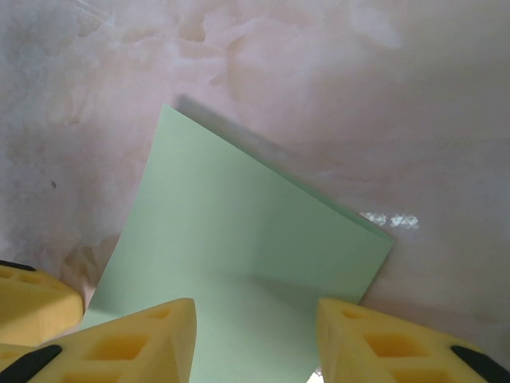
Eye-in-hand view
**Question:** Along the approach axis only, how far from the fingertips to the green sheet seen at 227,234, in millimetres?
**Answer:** About 25 mm

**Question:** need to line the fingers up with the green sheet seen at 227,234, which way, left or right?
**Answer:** Left

